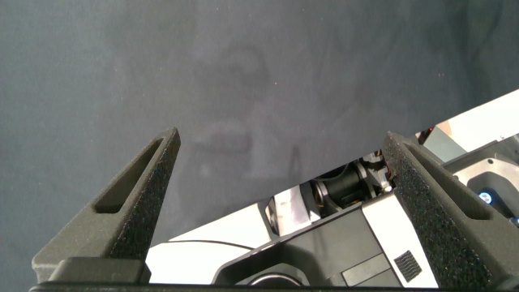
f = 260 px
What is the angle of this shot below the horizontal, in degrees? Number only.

80

